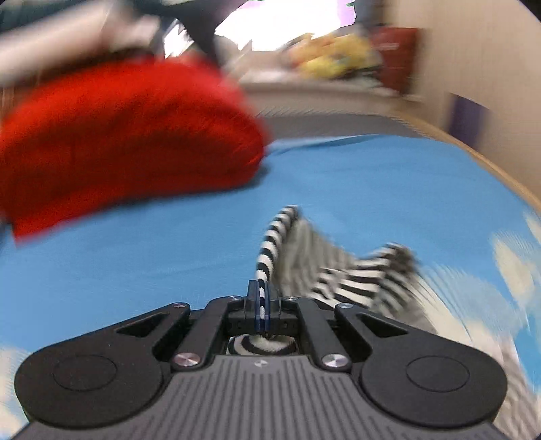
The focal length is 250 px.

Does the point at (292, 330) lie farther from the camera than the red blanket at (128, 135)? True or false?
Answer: false
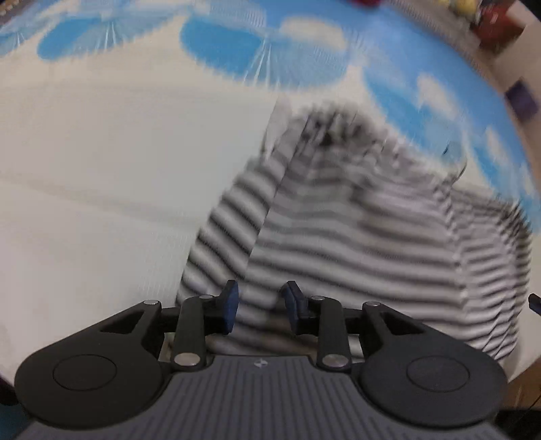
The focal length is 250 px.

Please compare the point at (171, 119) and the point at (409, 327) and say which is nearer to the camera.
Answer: point at (409, 327)
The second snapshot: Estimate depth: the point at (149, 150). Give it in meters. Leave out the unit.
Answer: 0.194
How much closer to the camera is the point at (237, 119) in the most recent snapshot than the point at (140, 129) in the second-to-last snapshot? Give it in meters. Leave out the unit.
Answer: 0.072
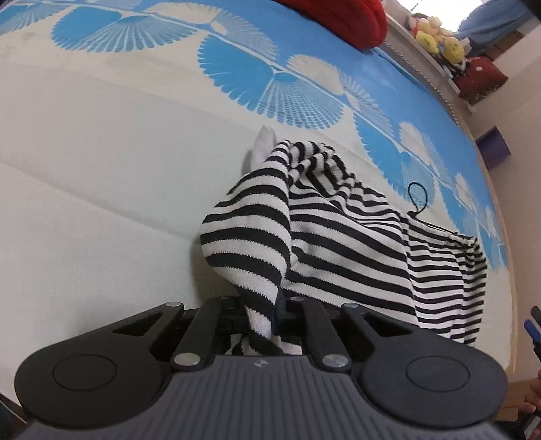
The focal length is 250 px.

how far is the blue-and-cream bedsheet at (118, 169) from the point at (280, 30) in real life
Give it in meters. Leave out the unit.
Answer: 0.481
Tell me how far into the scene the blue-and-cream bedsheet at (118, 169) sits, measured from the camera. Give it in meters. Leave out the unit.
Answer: 0.192
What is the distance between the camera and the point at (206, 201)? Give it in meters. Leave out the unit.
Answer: 0.220
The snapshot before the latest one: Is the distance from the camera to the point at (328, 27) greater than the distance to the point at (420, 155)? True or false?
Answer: true
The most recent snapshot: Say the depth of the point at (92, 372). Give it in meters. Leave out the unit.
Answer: 0.046
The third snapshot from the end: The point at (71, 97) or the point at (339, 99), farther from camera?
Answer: point at (339, 99)
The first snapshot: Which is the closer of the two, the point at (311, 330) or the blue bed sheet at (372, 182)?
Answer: point at (311, 330)
